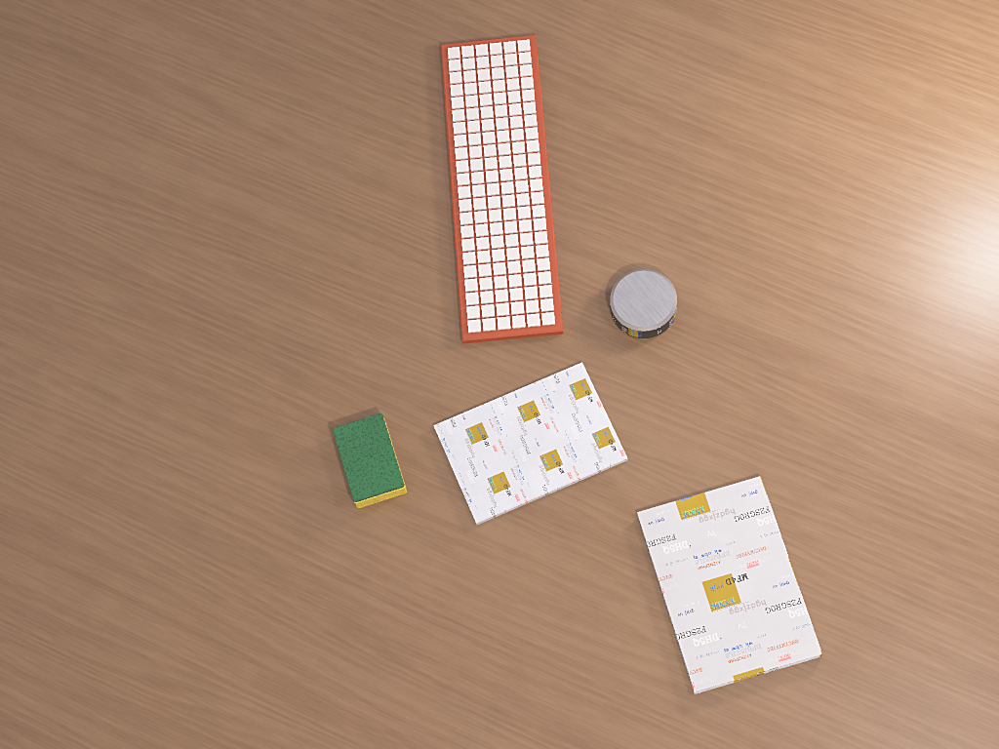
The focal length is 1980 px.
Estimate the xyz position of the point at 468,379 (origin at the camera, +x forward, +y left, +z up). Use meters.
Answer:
(2.529, 0.039, -0.007)

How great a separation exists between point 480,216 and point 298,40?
1.246 ft

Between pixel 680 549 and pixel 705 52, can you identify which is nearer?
pixel 680 549

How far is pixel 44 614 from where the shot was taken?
8.082 feet

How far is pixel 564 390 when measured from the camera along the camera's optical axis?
250.4cm

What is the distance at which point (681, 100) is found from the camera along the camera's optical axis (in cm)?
264.4

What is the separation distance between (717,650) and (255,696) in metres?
0.56

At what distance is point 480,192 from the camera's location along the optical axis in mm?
2601

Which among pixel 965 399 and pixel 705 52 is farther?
pixel 705 52

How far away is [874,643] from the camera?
2.37 meters

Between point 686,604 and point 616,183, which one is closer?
point 686,604

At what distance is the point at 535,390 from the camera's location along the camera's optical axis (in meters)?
2.51

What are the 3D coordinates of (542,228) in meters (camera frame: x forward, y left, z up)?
(2.576, -0.056, 0.189)

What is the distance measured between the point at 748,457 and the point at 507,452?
0.30m

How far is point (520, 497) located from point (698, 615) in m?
0.26

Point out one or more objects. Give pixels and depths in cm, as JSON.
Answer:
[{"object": "book", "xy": [729, 585], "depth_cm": 239.4}]

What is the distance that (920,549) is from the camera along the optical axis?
240.6 centimetres

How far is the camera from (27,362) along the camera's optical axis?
2585 mm
